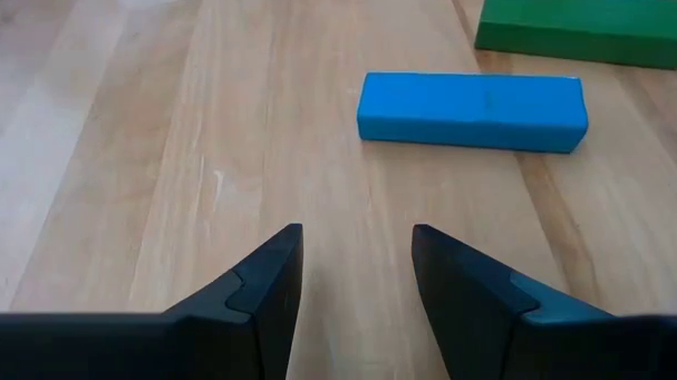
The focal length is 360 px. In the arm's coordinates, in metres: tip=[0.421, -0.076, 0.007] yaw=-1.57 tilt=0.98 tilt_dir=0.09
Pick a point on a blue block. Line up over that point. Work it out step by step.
Blue block: at (471, 111)
Where the gripper would land: (358, 261)
Offset right in the picture ≈ 0.043 m
Offset up in the picture ≈ 0.045 m
Picture right, in the arm's axes = (cos(yaw), sin(yaw)) = (cos(-1.57), sin(-1.57)) = (0.001, -1.000)
Picture up, in the arm's axes = (-sin(yaw), cos(yaw)) = (1.000, 0.001)
Move = offset right × picture right + offset up × picture up = 0.043 × (0.001, -1.000) + 0.045 × (1.000, 0.001) = (0.045, -0.043) m
New position = tip + move = (0.421, -0.076) + (0.045, -0.043) = (0.466, -0.119) m
Length of the move = √(0.045² + (-0.043)²) = 0.062 m
Already lined up (within 0.02 m)? 0.062 ≥ 0.02, so no
